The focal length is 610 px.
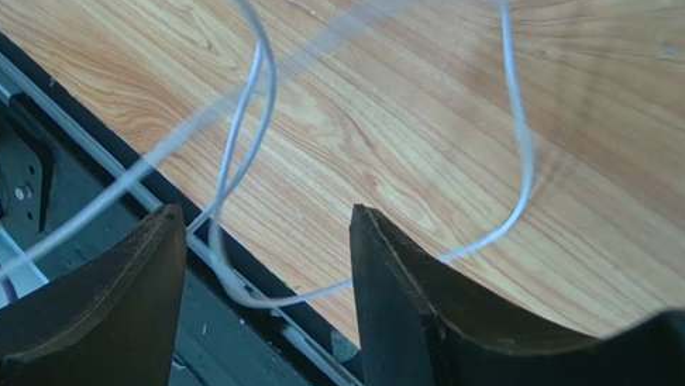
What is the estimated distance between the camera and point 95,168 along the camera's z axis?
1.101 ft

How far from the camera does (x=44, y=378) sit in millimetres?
59

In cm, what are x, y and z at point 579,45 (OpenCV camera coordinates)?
(6.2, -3.9, 16.7)

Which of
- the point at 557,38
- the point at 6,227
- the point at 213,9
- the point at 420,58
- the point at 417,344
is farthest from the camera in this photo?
the point at 6,227

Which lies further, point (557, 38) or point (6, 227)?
point (6, 227)

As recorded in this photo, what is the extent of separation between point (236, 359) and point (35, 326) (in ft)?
0.823

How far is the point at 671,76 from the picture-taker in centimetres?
15.9

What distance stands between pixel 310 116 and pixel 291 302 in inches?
3.70

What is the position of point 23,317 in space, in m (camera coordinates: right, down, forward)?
(-0.043, 0.017, 0.078)

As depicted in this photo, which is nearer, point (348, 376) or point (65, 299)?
point (65, 299)

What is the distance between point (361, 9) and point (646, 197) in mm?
100

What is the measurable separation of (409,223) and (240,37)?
0.316 ft

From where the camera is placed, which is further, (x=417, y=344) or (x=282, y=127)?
(x=282, y=127)

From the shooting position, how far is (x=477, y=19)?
17.9 centimetres

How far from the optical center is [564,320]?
202 mm

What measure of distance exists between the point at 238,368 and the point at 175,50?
0.166 meters

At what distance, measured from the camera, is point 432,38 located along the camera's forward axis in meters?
0.189

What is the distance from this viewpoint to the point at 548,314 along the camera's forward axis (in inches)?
8.06

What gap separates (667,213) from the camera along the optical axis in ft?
0.566

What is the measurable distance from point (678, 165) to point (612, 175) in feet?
0.052

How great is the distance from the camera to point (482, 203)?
202 mm

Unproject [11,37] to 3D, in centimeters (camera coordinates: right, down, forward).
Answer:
(-19.5, -9.2, 33.2)

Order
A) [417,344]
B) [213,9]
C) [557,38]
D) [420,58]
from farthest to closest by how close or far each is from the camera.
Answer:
[213,9] → [420,58] → [557,38] → [417,344]
